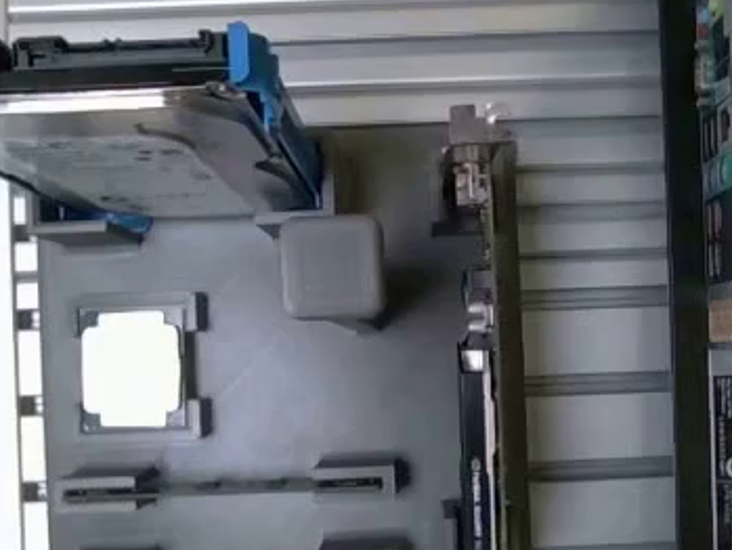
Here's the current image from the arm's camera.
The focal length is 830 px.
does the camera sit more than 17 cm from the surface at (187,183)
(a) Yes
(b) No
(a) Yes
Is the surface at (443,492) at less than 50 cm from the camera?
(a) Yes
(b) No
(a) Yes
How far is the surface at (435,548) from where the picture was taken?
(a) 36.2 cm
(b) 24.3 cm
(c) 79.8 cm
(d) 53.7 cm
(a) 36.2 cm
How much distance separates the camera from the surface at (221,492)?
(a) 58.2 cm
(b) 37.0 cm
(b) 37.0 cm
depth of the surface at (405,150)
(a) 38.0 cm
(b) 20.0 cm
(c) 138.0 cm
(d) 72.4 cm
(a) 38.0 cm
How much more distant than the surface at (225,47) is the surface at (544,303)?
(a) 9.6 cm
(b) 14.0 cm
(b) 14.0 cm
I want to know how far the surface at (225,47) is from the surface at (443,492).
(a) 33.3 cm
(b) 9.1 cm
(c) 14.1 cm
(d) 21.6 cm
(d) 21.6 cm
